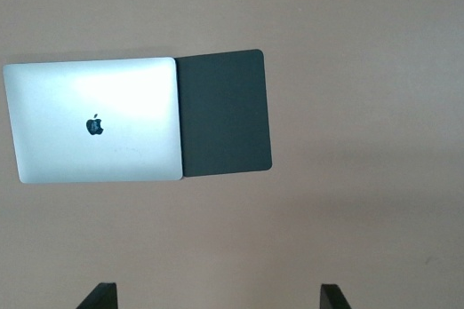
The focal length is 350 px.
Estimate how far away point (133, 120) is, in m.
0.597
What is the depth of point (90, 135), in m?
0.605
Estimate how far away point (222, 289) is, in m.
0.661
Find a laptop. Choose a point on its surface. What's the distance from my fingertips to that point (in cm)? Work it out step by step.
Where the fingertips would meet: pixel (218, 301), depth ≈ 16.4 cm
Laptop: pixel (92, 121), depth ≈ 60.0 cm
Ahead = object depth - fingertip depth = 60.0 - 16.4 = 43.6 cm
Right of the fingertips ≈ -24.9 cm
Down from the fingertips ≈ -15.1 cm
Distance = √(ahead² + right² + down²) = √(43.6² + (-24.9)² + (-15.1)²) = 52.4 cm
